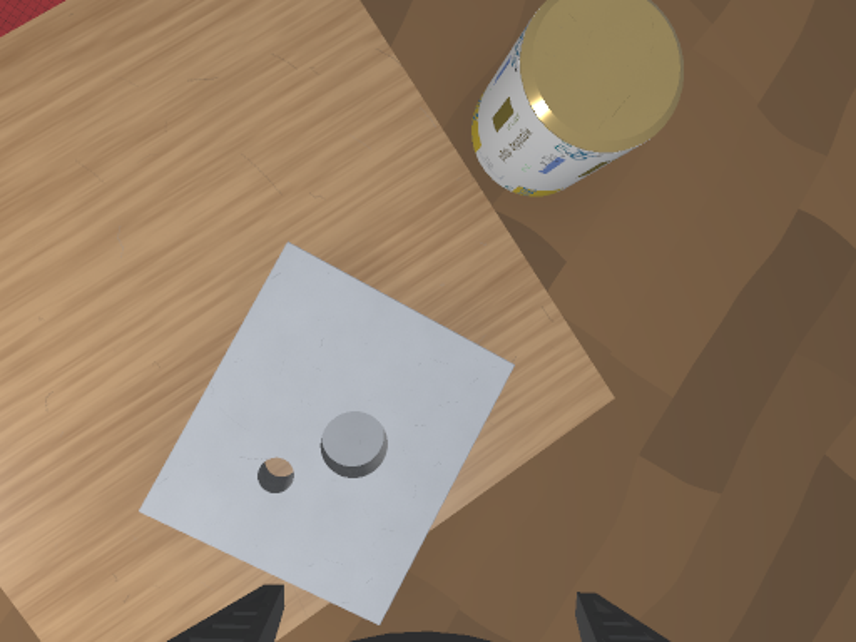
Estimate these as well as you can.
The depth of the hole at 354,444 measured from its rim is 1.1 in.
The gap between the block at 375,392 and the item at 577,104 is 3.5 in.
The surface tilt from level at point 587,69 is 0°.
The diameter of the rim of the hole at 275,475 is 0.7 in.
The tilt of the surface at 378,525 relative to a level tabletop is 0°.
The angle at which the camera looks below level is 82°.
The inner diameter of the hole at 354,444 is 1.4 in.
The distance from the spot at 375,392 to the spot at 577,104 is 6.6 in.
